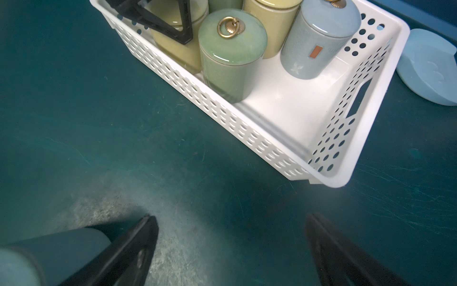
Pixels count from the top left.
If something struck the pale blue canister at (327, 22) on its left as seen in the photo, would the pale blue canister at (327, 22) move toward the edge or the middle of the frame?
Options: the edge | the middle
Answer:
the edge
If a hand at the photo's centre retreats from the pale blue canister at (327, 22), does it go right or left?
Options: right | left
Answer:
left
